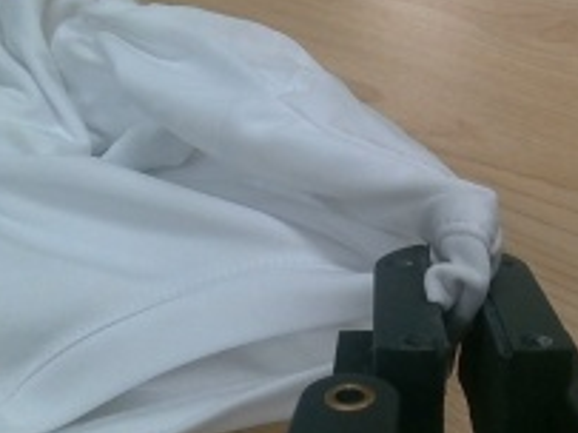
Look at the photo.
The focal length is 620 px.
The distance from the shirt at [291, 135] to the cloth at [462, 252] is 63 mm.
The range from the camera to the shirt at [291, 135] is 149 mm.
The cloth at [462, 252] lies at roughly 98 mm from the camera.
The distance separating the point at [533, 363] and the point at [15, 200] is roughly 146 mm.
The point at [311, 101] appears at a camera distance of 163 mm.
